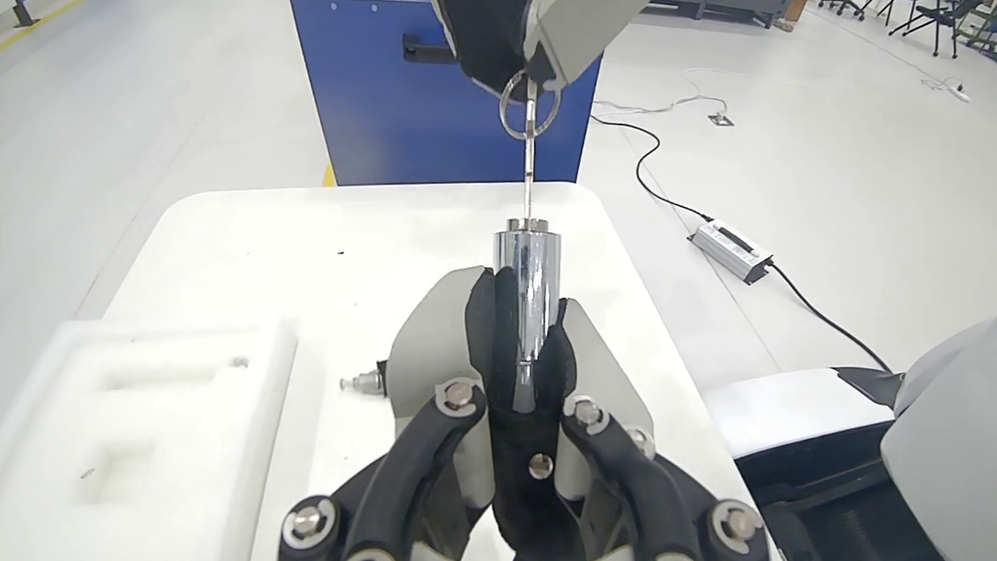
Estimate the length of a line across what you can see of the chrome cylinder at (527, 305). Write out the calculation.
Physical size ≈ 5.2 cm
Endpoints: (527, 218), (527, 411)
Apparent size = 411 − 218 = 193 px
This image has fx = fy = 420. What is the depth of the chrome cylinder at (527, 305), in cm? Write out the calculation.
Depth = focal length × physical size ÷ apparent size = 420 × 5.2 ÷ 193 = 11.3 cm
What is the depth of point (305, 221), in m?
0.533
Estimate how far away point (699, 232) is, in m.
1.545
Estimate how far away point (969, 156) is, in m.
2.499
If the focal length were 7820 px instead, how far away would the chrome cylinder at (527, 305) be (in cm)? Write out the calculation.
Depth = focal length × physical size ÷ apparent size = 7820 × 5.2 ÷ 193 = 210.7 cm
